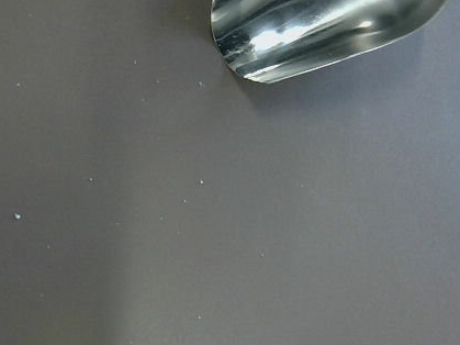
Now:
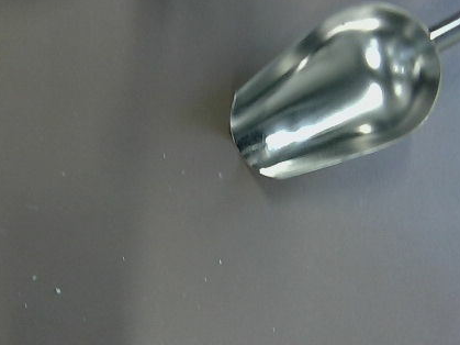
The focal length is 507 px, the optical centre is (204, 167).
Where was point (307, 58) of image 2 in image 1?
out of view
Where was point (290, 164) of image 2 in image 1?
[280, 67]
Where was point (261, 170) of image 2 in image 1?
[247, 75]
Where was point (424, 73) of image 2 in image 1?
out of view
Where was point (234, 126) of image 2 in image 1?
[215, 25]
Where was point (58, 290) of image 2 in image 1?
[18, 215]
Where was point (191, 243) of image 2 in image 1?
[168, 161]
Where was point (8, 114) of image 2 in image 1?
out of view
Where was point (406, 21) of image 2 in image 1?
out of view
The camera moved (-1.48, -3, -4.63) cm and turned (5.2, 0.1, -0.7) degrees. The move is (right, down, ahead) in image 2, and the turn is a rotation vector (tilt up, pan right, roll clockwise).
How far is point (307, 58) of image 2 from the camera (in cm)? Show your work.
Match in image 1: out of view, so can't triangulate
Depth by eye ≈ 36.0 cm
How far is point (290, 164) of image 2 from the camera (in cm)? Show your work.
Match in image 1: (280, 67)
Lens distortion: small
With the camera's turn undone = (280, 67) rotated by (-5.2, -0.1, 0.7) degrees = (279, 115)
Parallax in y = 115 - 164 = -49 px
Pixels from centre = 115 - 167 = -52 px
Depth = (focal length · move down - pixels from centre · move ahead) / parallax = (507 · (-3) - (-52) · (-4.63)) / (-49) = (-1521 - 240.76) / (-49) = -1761.76 / (-49) = 36.0 cm
